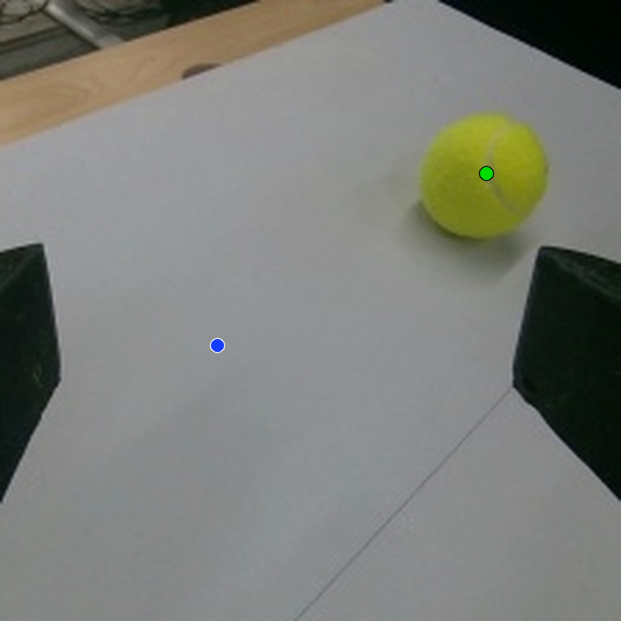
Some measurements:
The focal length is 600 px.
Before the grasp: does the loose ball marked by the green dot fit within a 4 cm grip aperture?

no

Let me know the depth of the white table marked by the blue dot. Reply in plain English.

I'd estimate 27.9 cm.

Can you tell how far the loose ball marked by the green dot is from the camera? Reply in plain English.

The depth is 30.5 cm.

